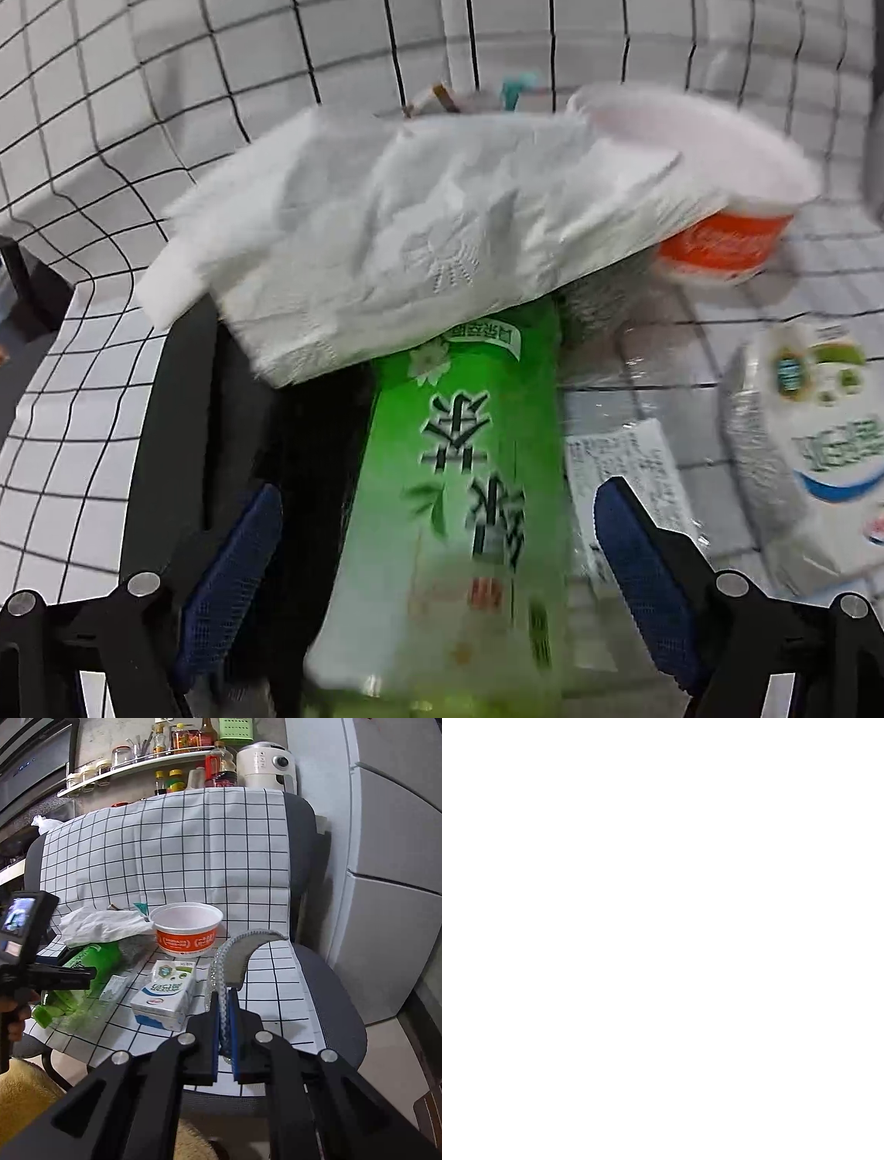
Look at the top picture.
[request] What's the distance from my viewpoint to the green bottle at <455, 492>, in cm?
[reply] Approx. 10.5cm
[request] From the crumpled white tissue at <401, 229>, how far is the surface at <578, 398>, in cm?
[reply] Approx. 11.4cm
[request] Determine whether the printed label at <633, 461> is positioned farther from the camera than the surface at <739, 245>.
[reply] No
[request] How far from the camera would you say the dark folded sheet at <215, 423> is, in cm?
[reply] Approx. 14.5cm
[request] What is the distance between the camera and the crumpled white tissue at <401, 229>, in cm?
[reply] Approx. 11.2cm
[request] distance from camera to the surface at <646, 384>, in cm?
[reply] Approx. 19.4cm
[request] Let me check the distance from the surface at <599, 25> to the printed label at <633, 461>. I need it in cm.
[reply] Approx. 24.3cm
